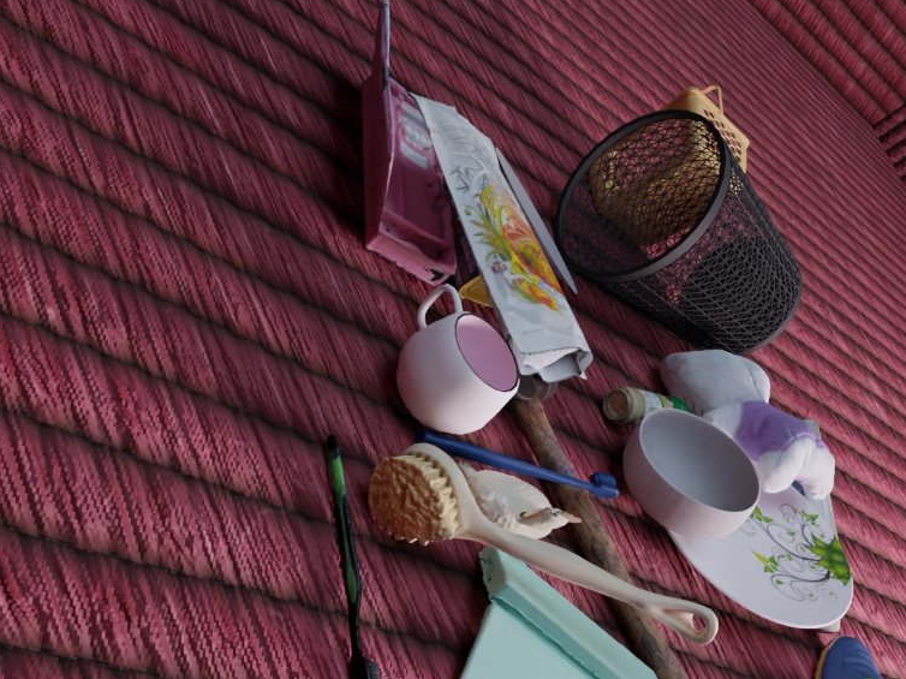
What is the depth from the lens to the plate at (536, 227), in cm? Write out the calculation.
Edge pixels: (497, 149), (574, 293)
Real size across the view: about 17.0 cm
Size in pixels = sqrt((574 - 497)^2 + (293 - 149)^2) = 163 px
Focal length: about 1100 px
Distance from the camera = focal length * real size / size in pixels = 1100 * 17.0 / 163 = 114.7 cm
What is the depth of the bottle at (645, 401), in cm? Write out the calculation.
Edge pixels: (606, 419), (679, 399)
Real size across the view: about 7.7 cm
Size in pixels = sqrt((679 - 606)^2 + (419 - 399)^2) = 76 px
Distance from the camera = focal length * real size / size in pixels = 1100 * 7.7 / 76 = 111.4 cm
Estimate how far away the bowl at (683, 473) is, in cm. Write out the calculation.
Edge pixels: (631, 433), (746, 520)
Real size across the view: about 13.7 cm
Size in pixels = sqrt((746 - 631)^2 + (520 - 433)^2) = 144 px
Distance from the camera = focal length * real size / size in pixels = 1100 * 13.7 / 144 = 104.7 cm
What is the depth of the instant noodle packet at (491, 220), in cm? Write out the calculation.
Edge pixels: (447, 105), (560, 381)
Real size across the view: about 26.3 cm
Size in pixels = sqrt((560 - 447)^2 + (381 - 105)^2) = 298 px
Distance from the camera = focal length * real size / size in pixels = 1100 * 26.3 / 298 = 97.1 cm
